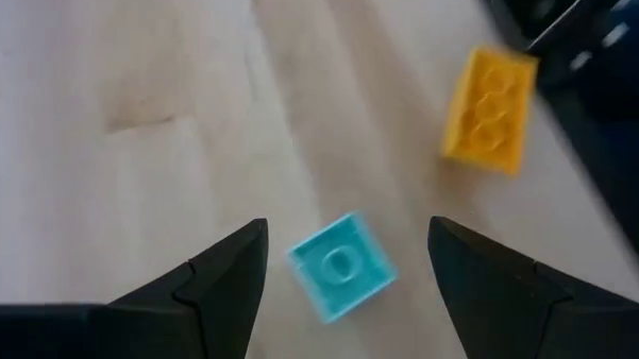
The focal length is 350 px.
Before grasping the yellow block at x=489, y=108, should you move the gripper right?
Yes.
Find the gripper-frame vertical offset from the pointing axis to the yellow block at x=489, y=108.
Up 2.7 centimeters.
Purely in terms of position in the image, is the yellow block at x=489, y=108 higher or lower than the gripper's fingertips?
Higher.
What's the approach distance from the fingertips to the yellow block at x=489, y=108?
About 7.0 centimeters.
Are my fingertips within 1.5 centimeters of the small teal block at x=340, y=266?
No.
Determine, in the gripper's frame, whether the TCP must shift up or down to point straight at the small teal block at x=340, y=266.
Down.
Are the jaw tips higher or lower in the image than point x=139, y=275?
Higher.
